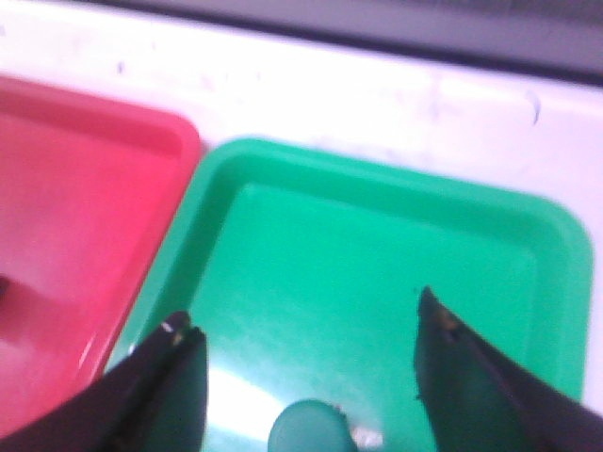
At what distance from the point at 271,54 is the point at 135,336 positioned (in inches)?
10.15

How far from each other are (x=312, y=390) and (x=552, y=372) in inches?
5.29

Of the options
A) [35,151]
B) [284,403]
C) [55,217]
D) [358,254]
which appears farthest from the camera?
[35,151]

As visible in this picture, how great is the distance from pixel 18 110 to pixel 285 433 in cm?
34.5

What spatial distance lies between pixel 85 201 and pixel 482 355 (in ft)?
1.13

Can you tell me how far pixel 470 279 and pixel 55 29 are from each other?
0.43 m

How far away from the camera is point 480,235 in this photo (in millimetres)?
310

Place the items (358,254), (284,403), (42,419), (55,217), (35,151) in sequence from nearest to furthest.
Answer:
(42,419) < (284,403) < (358,254) < (55,217) < (35,151)

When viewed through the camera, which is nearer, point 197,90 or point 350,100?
point 350,100

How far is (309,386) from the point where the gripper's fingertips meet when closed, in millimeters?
185

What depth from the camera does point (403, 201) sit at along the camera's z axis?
0.31m

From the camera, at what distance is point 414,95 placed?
0.37 metres

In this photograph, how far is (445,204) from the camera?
302 millimetres

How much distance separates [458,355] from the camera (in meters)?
0.09

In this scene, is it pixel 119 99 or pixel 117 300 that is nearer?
pixel 117 300

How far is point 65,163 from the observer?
381mm

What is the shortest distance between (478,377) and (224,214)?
0.905ft

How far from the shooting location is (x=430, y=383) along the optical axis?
10.0cm

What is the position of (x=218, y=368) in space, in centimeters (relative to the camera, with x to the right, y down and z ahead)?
(-5.1, 9.7, 29.6)

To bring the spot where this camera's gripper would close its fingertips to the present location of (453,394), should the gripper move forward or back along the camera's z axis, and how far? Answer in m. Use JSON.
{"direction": "back", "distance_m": 0.030}

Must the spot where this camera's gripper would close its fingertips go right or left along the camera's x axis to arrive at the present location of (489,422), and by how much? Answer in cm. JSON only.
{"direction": "right", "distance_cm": 2.6}

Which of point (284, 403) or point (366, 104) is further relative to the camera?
point (366, 104)

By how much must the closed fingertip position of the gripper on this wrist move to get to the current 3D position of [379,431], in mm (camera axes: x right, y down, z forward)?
(44, 94, 156)

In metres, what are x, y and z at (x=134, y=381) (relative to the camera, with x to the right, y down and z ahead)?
(-0.028, 0.029, 0.080)

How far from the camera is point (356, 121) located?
1.197ft

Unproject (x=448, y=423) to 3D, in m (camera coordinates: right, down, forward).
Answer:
(0.029, 0.040, 0.090)

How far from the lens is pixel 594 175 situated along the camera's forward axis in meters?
0.32
